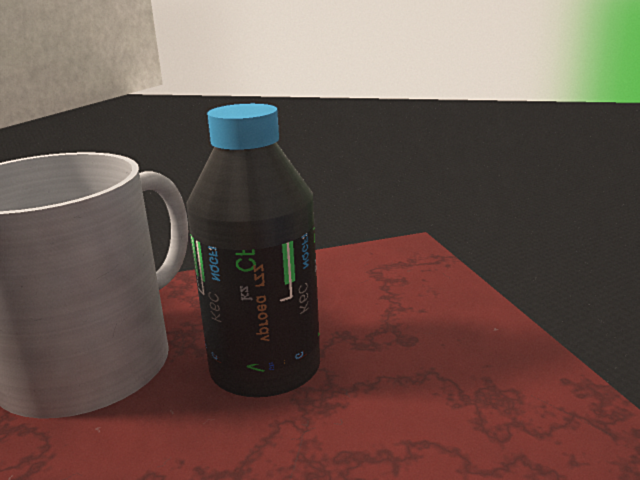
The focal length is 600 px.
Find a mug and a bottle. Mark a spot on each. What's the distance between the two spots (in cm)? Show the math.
Mug: pixel (81, 282), depth ≈ 25.7 cm
Bottle: pixel (254, 257), depth ≈ 25.5 cm
Offset across the image ≈ 7.5 cm
Depth offset = 25.7 − 25.5 = 0.2 cm
Straight-line distance = √(offset across the image² + depth offset²) = √(7.5² + 0.2²) = 7.5 cm
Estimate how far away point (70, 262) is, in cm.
25.2
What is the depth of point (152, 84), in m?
5.381
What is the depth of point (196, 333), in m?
0.339
